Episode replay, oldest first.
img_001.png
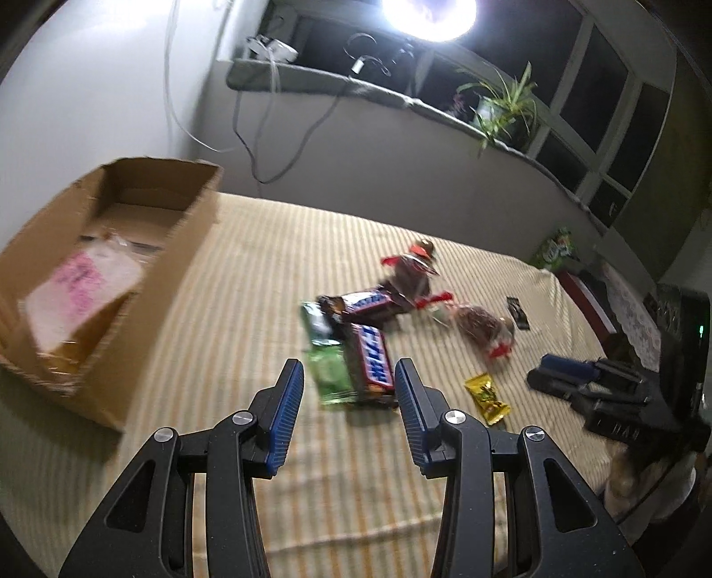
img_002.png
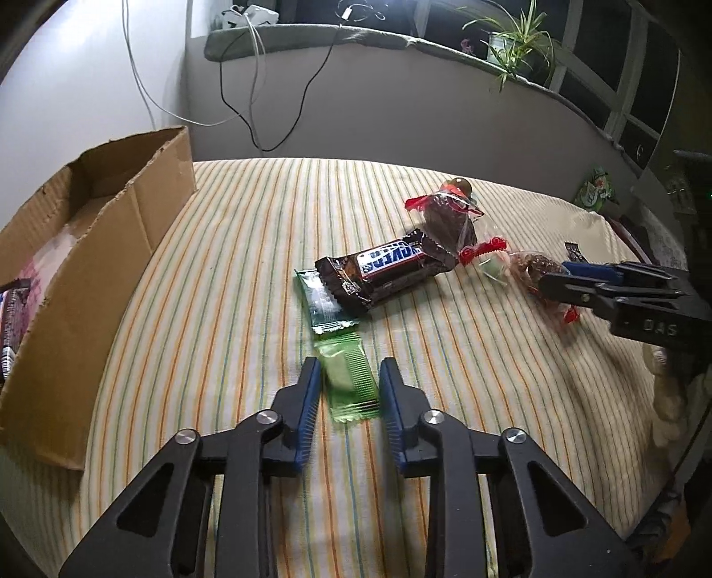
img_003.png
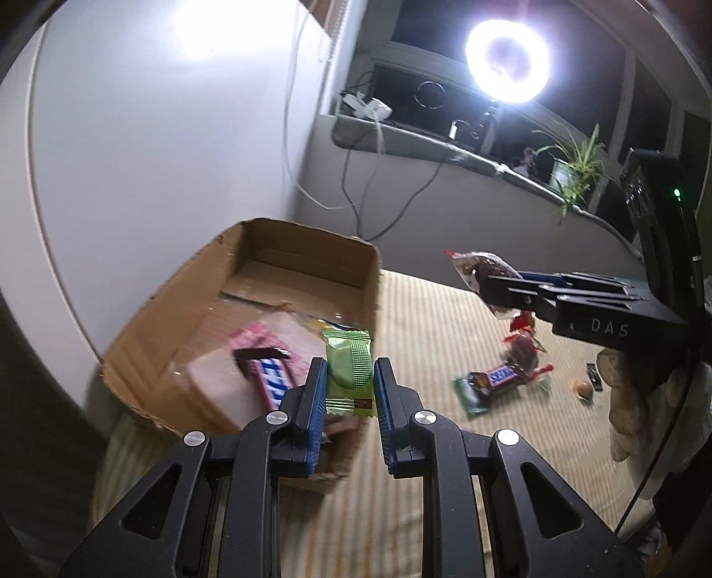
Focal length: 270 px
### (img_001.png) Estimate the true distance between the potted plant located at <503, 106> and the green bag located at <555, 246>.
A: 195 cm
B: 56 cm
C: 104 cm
B

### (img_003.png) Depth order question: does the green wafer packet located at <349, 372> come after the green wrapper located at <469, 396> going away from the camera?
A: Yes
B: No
B

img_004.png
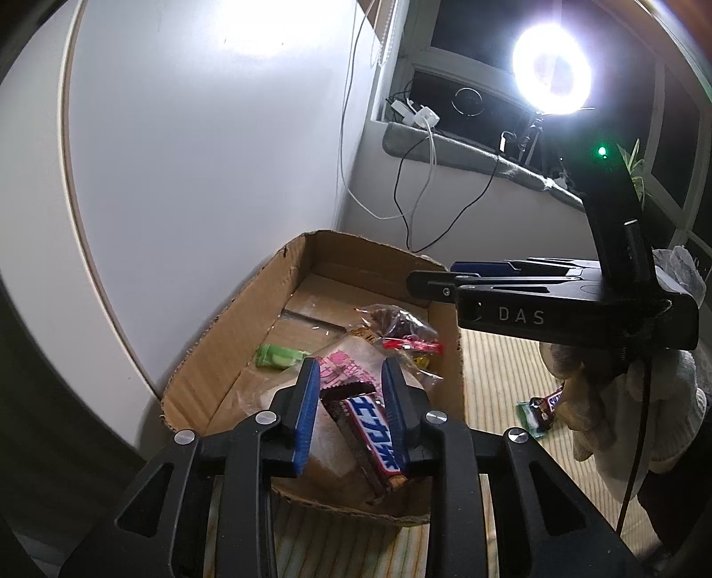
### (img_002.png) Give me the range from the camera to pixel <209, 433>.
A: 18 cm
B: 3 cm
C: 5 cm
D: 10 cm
D

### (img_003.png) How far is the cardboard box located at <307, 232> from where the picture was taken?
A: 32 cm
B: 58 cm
A

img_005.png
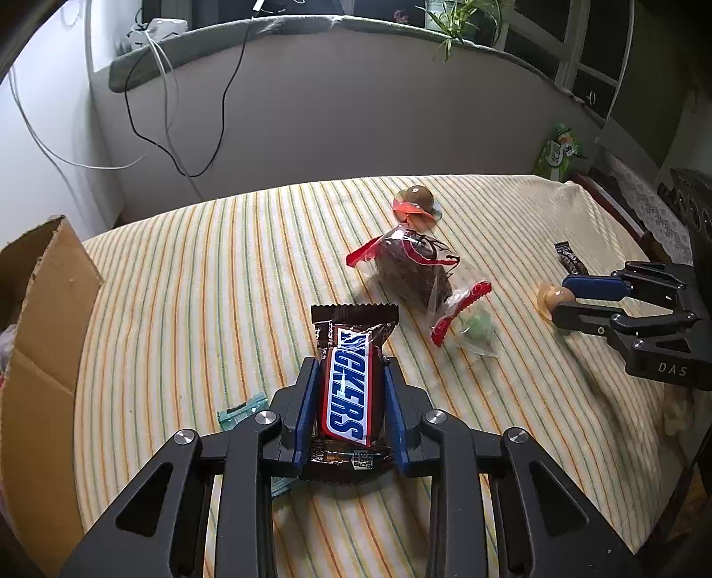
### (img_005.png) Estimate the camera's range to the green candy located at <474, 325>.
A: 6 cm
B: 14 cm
B

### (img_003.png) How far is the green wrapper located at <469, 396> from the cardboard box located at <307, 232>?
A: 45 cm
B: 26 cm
B

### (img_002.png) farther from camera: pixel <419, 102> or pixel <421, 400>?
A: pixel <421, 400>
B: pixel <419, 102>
B

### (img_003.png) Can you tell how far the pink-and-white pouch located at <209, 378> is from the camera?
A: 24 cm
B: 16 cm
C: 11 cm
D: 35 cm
B

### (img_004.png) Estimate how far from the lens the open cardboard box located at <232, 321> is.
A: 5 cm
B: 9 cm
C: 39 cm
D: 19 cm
D

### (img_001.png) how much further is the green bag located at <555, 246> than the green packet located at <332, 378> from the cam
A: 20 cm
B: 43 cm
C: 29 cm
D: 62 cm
D

